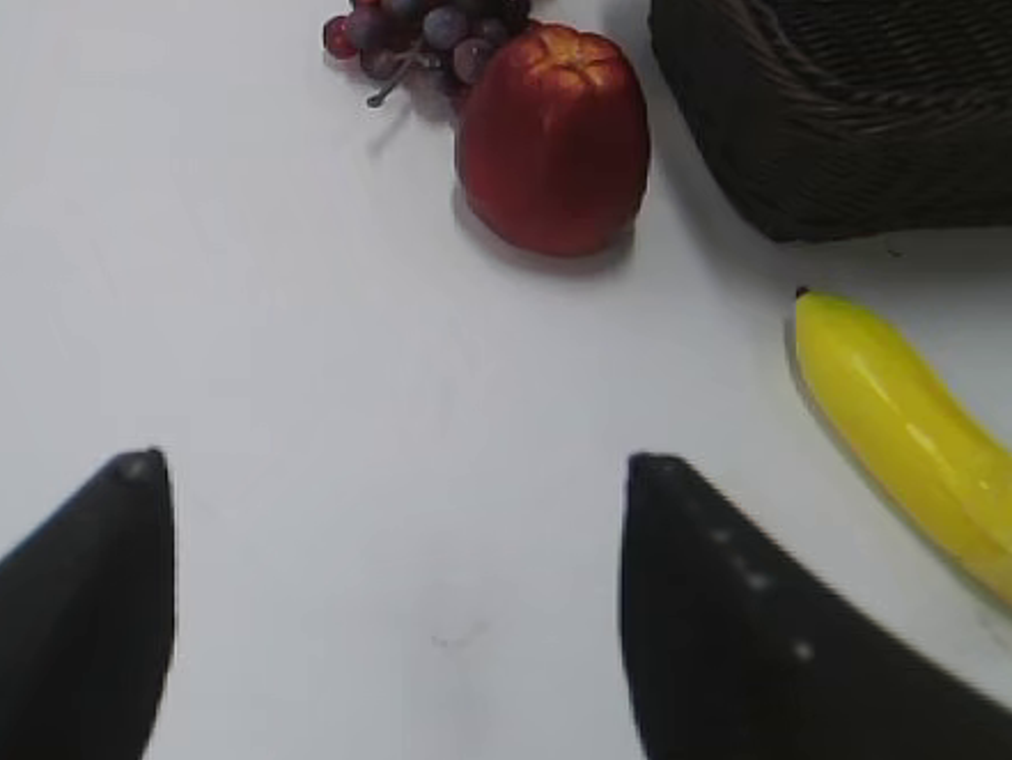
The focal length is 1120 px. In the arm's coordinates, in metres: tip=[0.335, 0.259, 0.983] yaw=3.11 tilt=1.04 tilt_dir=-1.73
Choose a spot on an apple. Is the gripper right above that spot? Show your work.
Apple: pixel (556, 136)
Going straight down, the gripper lands: below the picture
Offset right in the picture ~ 0.096 m
Offset up in the picture ~ 0.228 m
Picture right, in the arm's axes = (cos(yaw), sin(yaw)) = (cos(3.11), sin(3.11)) = (-1.000, 0.032)
Picture up, in the arm's axes = (-sin(yaw), cos(yaw)) = (-0.032, -1.000)
Move = offset right * picture right + offset up * picture up = 0.096 * (-1.000, 0.032) + 0.228 * (-0.032, -1.000) = (-0.103, -0.225) m
Goal = tip + move = (0.335, 0.259) + (-0.103, -0.225) = (0.232, 0.034) m
Distance to move = sqrt((-0.103)**2 + (-0.225)**2) = 0.247 m
Lined up (within 0.02 m)? 0.247 >= 0.02, so no
